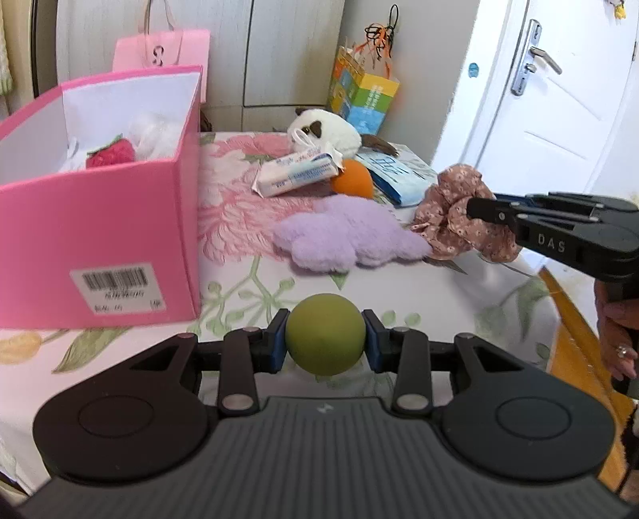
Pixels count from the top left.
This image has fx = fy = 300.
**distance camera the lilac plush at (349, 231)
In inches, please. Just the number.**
8.7

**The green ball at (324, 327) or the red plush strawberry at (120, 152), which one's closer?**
green ball

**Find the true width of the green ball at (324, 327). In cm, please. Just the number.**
3.2

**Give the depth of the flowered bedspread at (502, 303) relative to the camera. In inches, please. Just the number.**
9.2

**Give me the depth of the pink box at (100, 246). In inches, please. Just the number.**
4.3

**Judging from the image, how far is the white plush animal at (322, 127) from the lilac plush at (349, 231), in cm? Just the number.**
14.6

